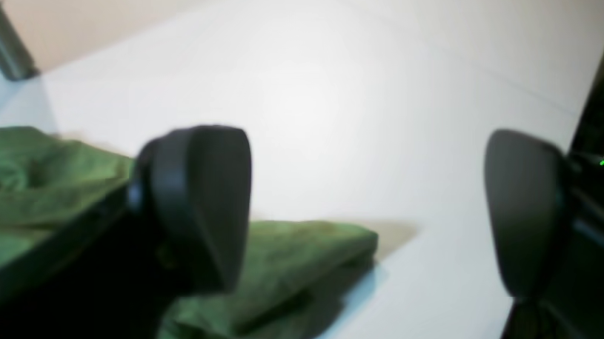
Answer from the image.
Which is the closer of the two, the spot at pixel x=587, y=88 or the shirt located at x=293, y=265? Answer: The shirt located at x=293, y=265
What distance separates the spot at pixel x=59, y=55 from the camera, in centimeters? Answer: Around 42.5 cm
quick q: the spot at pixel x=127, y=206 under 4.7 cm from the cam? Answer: No
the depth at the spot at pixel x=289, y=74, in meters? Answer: Around 0.432 m
